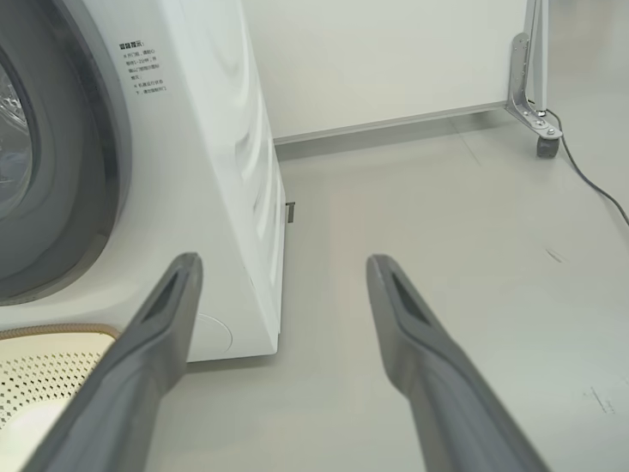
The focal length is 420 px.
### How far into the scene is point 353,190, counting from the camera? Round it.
About 98cm

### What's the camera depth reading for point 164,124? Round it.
About 39cm

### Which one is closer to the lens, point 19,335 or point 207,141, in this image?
Point 207,141

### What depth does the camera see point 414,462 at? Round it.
About 48cm

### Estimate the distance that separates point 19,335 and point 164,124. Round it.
About 38cm

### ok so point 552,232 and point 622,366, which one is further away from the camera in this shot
Point 552,232

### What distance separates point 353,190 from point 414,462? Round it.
About 62cm

